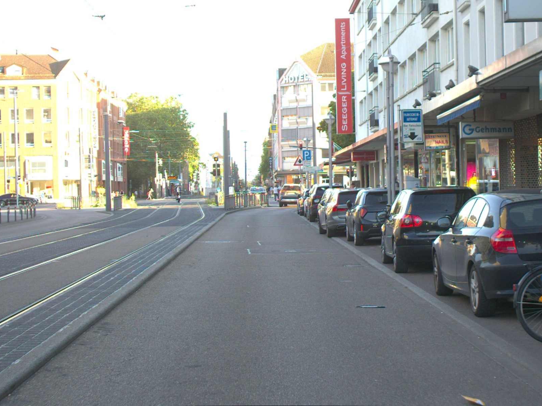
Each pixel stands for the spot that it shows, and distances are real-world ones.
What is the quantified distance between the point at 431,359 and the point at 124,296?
20.6ft

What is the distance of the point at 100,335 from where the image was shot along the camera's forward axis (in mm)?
12158

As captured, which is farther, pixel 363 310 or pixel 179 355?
pixel 363 310

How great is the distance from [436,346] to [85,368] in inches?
137

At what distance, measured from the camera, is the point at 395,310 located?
14.6 meters

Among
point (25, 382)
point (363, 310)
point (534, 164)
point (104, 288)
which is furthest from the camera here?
point (534, 164)

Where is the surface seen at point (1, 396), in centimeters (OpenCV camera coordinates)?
(-189, 135, 816)

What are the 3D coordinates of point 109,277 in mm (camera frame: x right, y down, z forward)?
(-2653, 1219, 19056)

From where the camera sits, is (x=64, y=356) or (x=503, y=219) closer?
(x=64, y=356)

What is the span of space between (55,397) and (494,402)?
3186 mm

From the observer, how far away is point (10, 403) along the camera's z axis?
26.8 feet

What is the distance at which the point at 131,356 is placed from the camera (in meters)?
10.6

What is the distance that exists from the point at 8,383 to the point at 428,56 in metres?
39.1

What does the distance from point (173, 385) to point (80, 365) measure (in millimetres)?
1359

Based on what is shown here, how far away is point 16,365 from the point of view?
943 centimetres

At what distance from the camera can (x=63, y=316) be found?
520 inches

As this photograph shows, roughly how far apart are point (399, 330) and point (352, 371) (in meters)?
2.92

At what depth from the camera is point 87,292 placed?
16585mm

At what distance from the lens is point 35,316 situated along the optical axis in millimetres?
13339

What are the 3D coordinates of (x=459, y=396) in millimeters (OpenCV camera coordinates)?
(1402, 1426, 8618)

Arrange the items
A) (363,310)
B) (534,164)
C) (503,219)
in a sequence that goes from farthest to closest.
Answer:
(534,164), (363,310), (503,219)

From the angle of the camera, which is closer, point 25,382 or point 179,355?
point 25,382

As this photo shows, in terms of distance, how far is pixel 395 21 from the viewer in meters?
57.9
